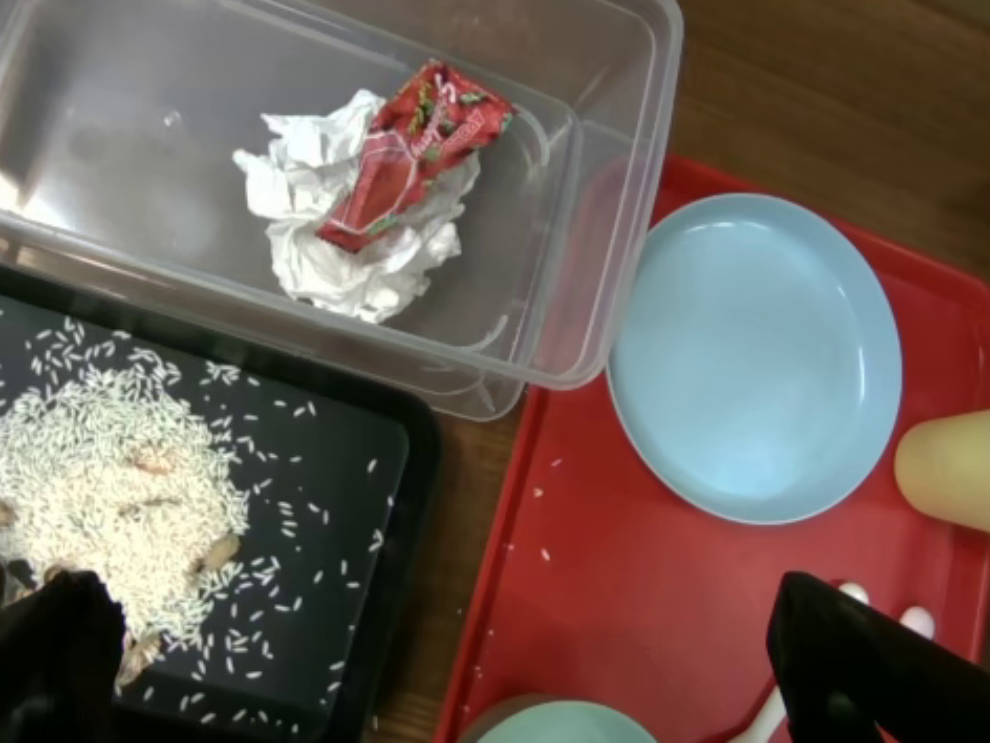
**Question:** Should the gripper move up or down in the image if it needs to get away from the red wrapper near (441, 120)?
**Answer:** Down

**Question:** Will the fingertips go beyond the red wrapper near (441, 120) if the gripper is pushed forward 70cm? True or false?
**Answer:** True

